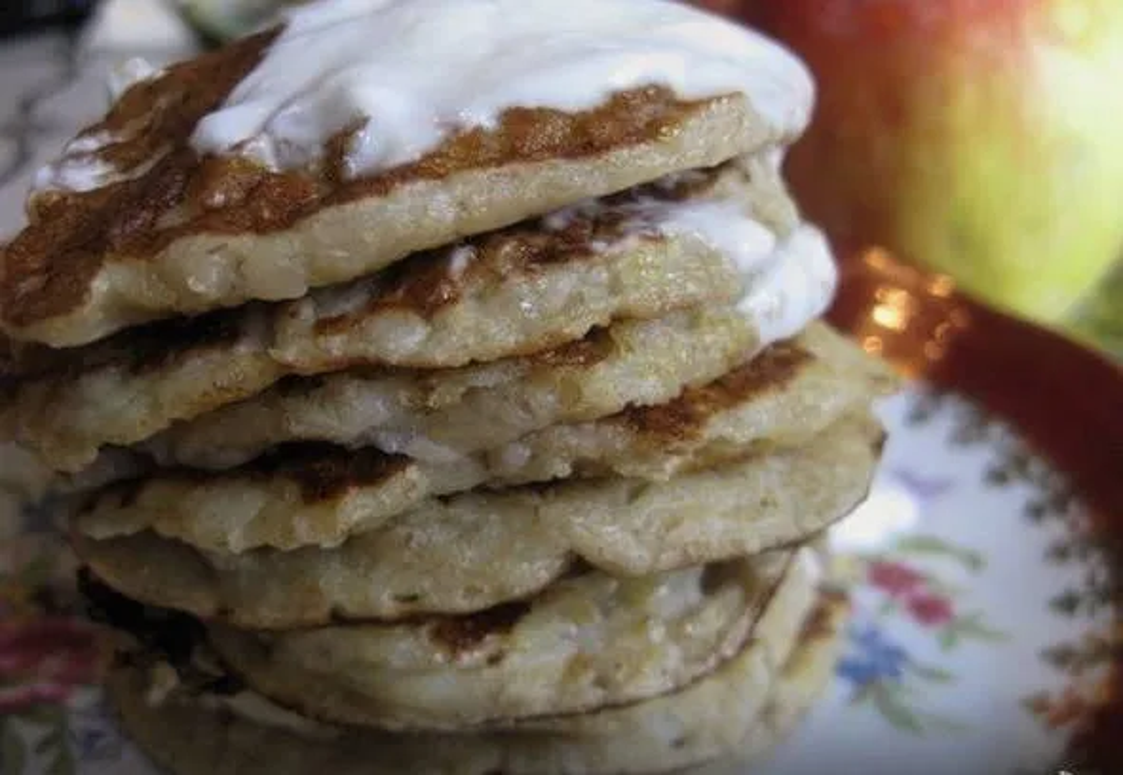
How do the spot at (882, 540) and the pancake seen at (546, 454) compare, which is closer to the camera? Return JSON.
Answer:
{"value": "pancake seen at (546, 454)"}
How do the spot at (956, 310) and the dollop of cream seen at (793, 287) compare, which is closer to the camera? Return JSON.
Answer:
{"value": "dollop of cream seen at (793, 287)"}
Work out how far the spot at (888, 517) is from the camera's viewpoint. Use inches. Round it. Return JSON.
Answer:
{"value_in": 12}
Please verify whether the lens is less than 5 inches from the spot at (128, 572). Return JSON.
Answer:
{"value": false}
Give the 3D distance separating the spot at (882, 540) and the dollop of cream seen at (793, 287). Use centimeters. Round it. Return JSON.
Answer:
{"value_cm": 7}
